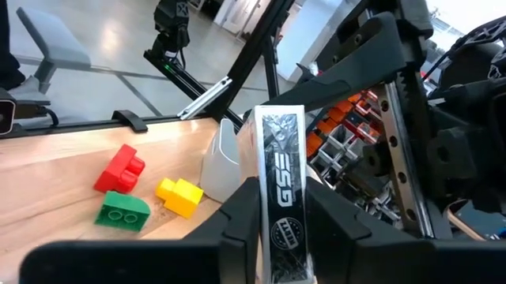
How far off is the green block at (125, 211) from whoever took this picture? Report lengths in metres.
Roughly 0.271 metres.

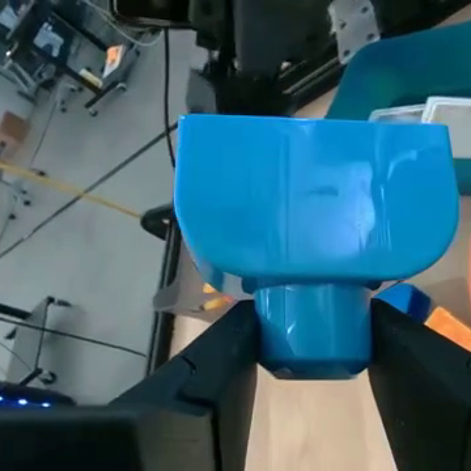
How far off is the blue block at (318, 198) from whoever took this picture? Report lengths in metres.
Roughly 0.088 metres.

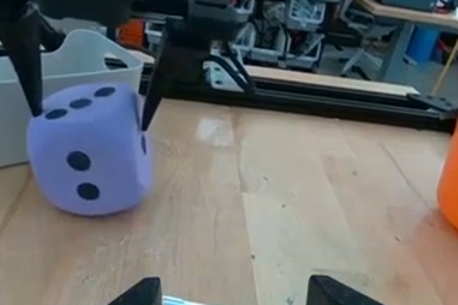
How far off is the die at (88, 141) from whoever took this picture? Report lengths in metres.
Roughly 0.331 metres.

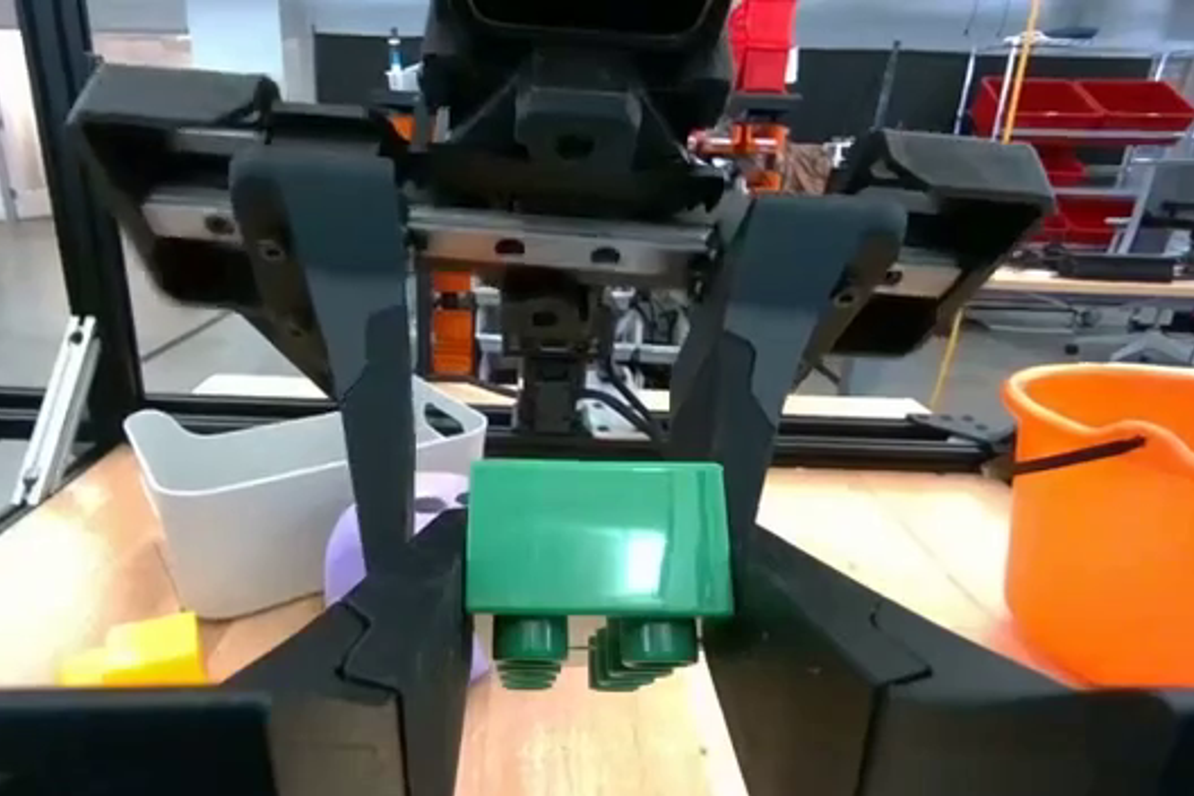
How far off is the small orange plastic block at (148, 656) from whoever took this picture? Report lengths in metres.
Roughly 0.319 metres.

